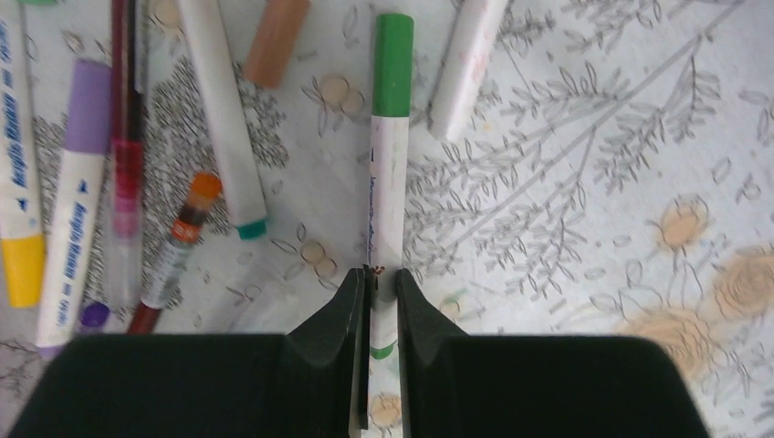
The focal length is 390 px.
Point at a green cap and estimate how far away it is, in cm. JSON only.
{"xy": [393, 50], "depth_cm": 12.1}
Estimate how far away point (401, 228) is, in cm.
14.2
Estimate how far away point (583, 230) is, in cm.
14.5
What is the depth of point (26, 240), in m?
0.151
